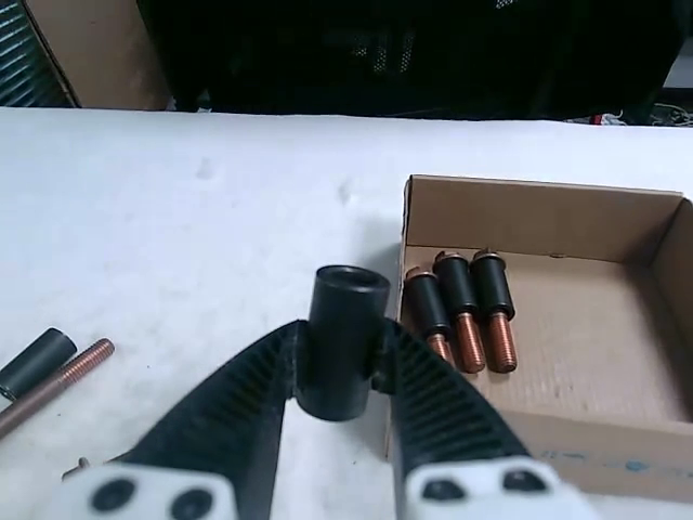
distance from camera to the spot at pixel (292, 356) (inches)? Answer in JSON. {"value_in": 4.8}
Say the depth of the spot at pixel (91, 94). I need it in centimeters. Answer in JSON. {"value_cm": 96.8}
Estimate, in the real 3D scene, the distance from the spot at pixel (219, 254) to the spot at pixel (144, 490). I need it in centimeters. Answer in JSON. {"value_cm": 23.5}
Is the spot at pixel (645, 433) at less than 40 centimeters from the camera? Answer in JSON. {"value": true}
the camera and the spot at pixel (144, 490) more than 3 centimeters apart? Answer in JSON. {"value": true}
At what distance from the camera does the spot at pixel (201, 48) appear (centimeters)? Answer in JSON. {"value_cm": 55.9}
